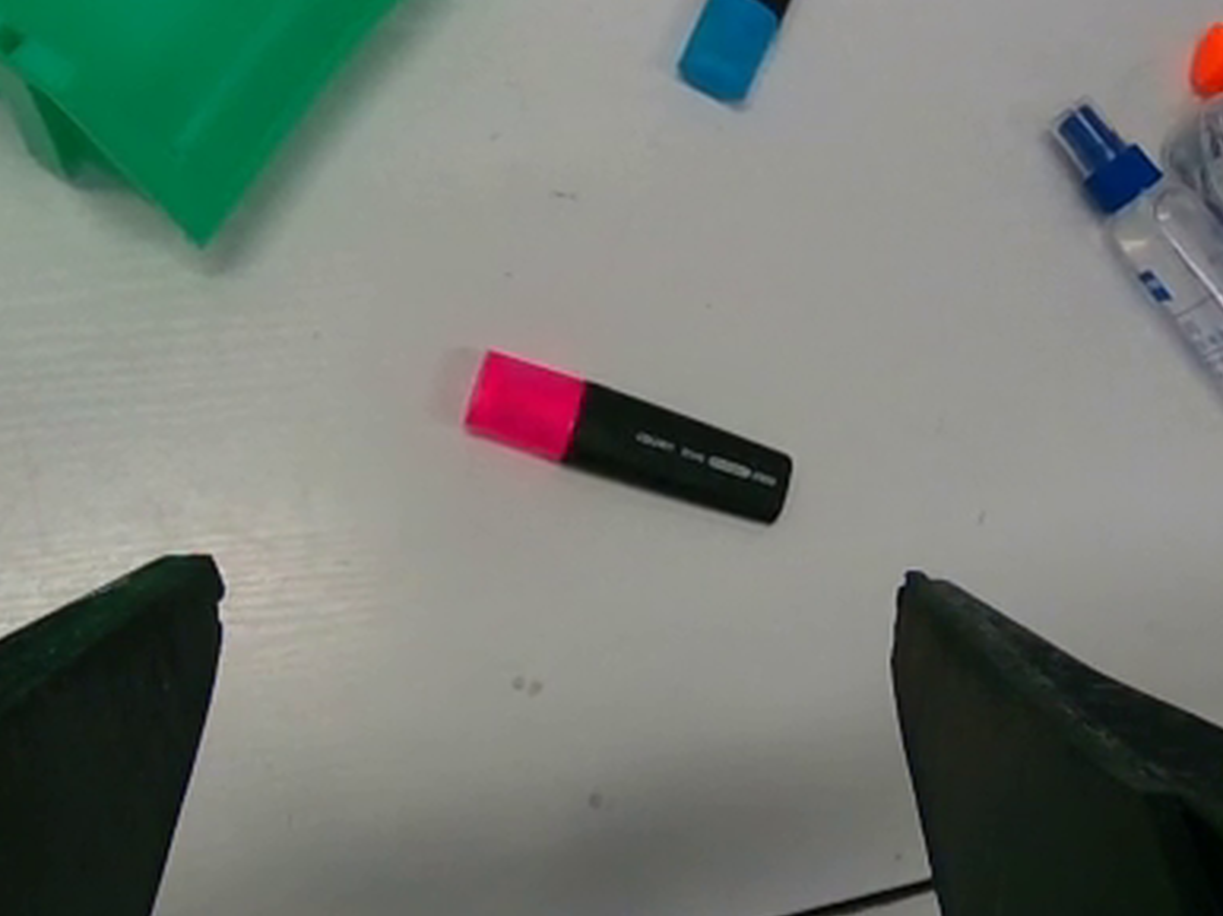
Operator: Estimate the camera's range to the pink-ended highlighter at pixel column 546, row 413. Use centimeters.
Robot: The pink-ended highlighter at pixel column 546, row 413 sits about 38.1 centimeters away.
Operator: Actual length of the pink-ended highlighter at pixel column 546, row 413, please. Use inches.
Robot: Roughly 4.1 inches.
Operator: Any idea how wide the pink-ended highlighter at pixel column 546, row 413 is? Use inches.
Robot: The pink-ended highlighter at pixel column 546, row 413: about 1.0 inches.
